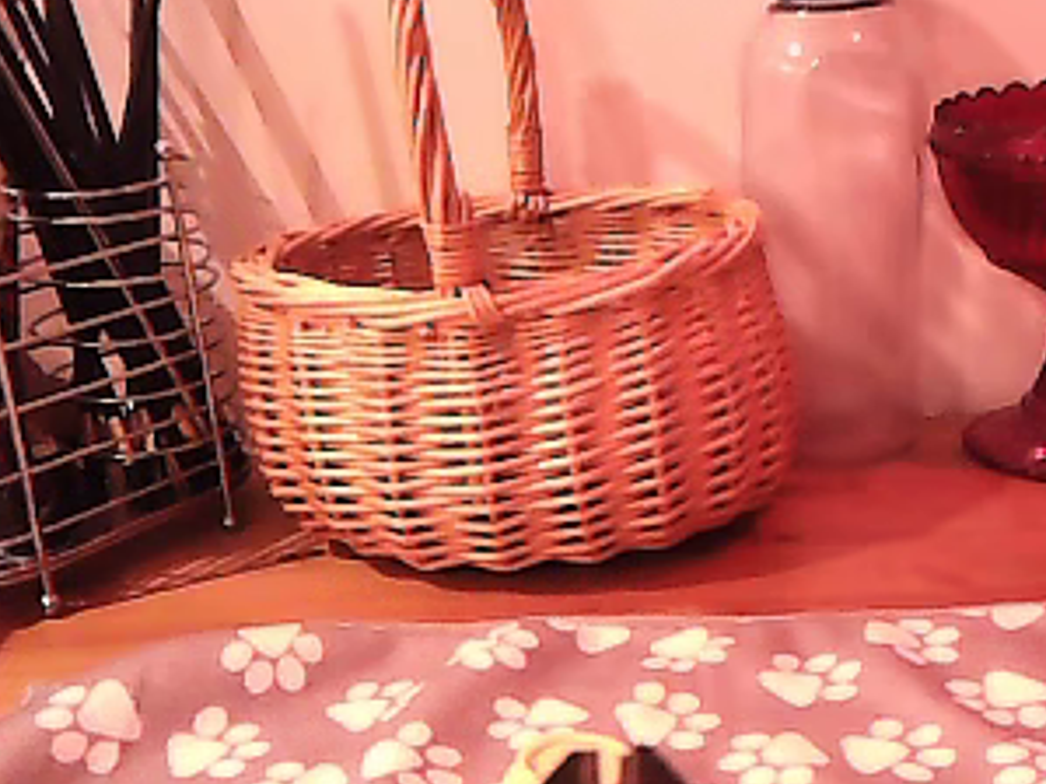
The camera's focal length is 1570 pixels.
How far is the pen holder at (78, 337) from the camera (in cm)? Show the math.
True span ≈ 13.4 cm
Opposite edges: (0, 225), (91, 556)
Span in pixels = √((91 − 0)² + (556 − 225)²) = 343 px
Depth = focal length × true span / span in pixels = 1570 × 13.4 / 343 = 61.3 cm
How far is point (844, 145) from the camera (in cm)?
65.4
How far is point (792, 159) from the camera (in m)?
0.660
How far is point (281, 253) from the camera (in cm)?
65.8
